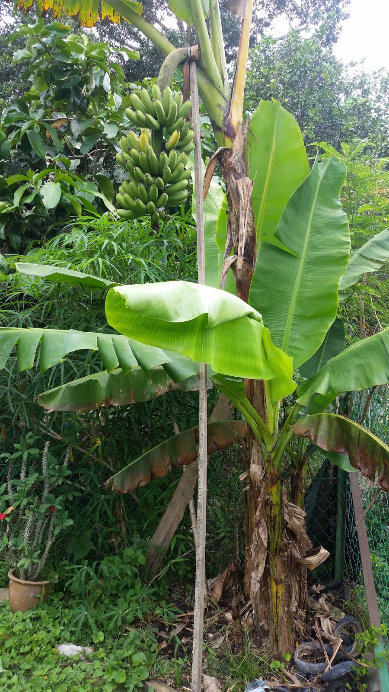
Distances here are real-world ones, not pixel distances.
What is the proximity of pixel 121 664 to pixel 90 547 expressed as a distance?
0.70 metres

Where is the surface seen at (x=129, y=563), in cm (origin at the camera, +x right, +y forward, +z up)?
(-40, 264, -134)

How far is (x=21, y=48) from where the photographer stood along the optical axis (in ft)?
28.7

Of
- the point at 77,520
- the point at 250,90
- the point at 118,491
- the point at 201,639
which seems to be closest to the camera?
the point at 201,639

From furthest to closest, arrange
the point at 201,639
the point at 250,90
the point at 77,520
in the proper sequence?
1. the point at 250,90
2. the point at 77,520
3. the point at 201,639

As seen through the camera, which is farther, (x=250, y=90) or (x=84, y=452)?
(x=250, y=90)

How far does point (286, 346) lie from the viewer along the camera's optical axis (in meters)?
2.10

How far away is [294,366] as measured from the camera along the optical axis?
2.11m

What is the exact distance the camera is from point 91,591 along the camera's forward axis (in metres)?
2.62

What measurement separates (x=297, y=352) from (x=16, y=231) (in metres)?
3.01

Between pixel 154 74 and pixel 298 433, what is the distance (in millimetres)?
11588

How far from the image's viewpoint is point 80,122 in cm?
418

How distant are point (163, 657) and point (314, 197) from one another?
2543mm

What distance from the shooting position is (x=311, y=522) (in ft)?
9.66

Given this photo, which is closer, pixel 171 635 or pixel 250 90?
pixel 171 635

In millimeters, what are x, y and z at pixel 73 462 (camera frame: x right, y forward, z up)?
(-832, 2955, -800)

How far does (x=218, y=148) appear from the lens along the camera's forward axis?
2.00 meters

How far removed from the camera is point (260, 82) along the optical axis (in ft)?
27.9

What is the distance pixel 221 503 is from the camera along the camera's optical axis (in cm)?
313

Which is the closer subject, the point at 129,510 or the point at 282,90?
the point at 129,510

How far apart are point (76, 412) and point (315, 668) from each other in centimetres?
189

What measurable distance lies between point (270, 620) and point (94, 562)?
110 centimetres

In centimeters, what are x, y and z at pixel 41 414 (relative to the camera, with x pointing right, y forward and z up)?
(-100, 281, -45)
